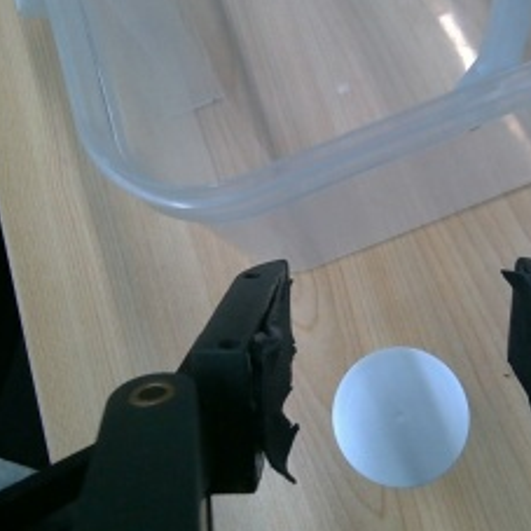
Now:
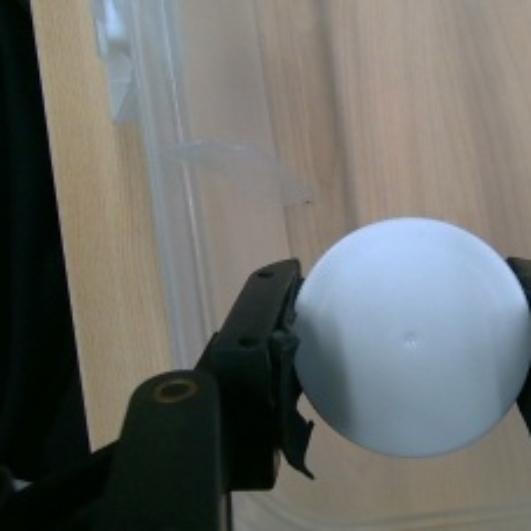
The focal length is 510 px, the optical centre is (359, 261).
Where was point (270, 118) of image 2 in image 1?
[173, 47]
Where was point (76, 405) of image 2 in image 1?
[17, 364]
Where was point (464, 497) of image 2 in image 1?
[412, 328]
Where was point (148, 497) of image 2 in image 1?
on the gripper
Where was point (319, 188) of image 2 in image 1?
[224, 91]
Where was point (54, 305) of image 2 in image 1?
out of view
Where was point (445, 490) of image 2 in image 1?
[392, 326]
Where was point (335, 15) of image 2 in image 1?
out of view
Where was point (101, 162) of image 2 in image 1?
[27, 115]
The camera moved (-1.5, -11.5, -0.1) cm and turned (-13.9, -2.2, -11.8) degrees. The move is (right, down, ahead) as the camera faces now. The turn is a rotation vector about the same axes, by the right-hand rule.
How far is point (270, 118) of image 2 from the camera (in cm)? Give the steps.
In image 1: (173, 47)
Lens distortion: small
With the camera's turn undone = (173, 47) rotated by (13.9, 2.2, 11.8) degrees = (236, -153)
Parallax in y = -153 - 118 = -271 px
Pixels from centre = -153 - 261 = -414 px
Depth = (focal length × move down - pixels from centre × move ahead) / parallax = (510 × (-11.5) - (-414) × (-0.1)) / (-271) = (-5865 - 41.4) / (-271) = -5906.4 / (-271) = 21.8 cm
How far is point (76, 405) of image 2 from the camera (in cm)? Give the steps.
In image 1: (17, 364)
Lens distortion: small
With the camera's turn undone = (17, 364) rotated by (13.9, 2.2, 11.8) degrees = (45, 171)
Parallax in y = 171 - 405 = -234 px
Pixels from centre = 171 - 261 = -90 px
Depth = (focal length × move down - pixels from centre × move ahead) / parallax = (510 × (-11.5) - (-90) × (-0.1)) / (-234) = (-5865 - 9) / (-234) = -5874 / (-234) = 25.1 cm
